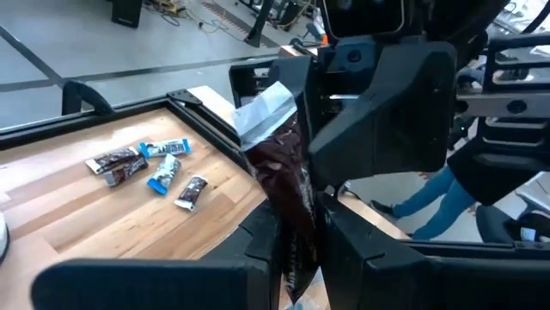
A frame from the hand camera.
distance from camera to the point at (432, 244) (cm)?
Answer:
45.7 cm
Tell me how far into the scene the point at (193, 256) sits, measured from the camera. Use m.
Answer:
0.399 m
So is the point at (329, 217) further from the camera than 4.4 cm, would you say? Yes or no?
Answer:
Yes
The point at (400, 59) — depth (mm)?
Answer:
124 mm
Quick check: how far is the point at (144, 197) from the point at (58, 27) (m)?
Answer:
2.773 m
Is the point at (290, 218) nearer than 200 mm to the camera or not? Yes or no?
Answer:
Yes
